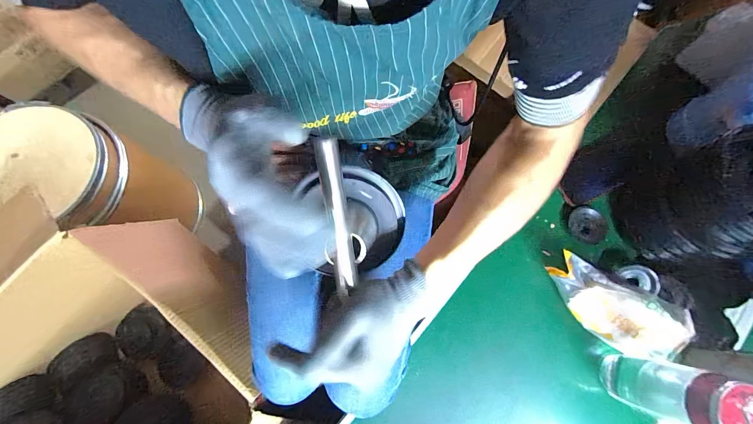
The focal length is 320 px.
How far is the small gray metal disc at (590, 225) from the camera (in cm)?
51.8
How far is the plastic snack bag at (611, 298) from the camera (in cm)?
46.5
